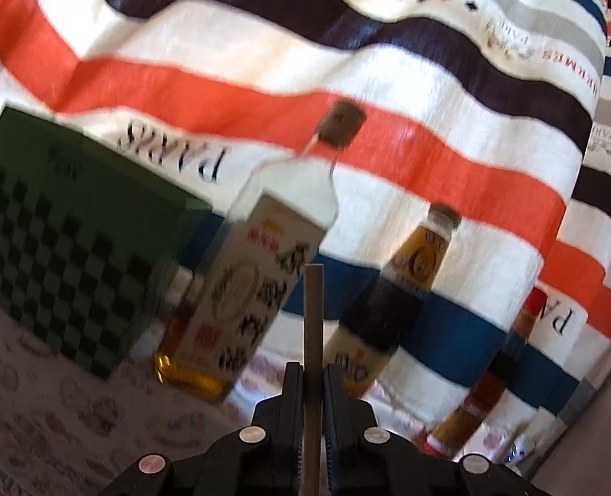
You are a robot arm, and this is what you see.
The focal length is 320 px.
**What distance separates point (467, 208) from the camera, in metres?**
That's 0.285 metres.

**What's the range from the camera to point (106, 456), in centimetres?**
Its depth is about 18.8 centimetres.

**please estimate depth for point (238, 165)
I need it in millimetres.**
About 268 millimetres from the camera.

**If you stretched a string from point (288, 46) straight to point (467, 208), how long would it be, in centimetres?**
Estimated: 22.9 centimetres.

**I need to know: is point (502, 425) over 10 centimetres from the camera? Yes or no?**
Yes.

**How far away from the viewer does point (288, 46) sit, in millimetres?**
263 millimetres, roughly.

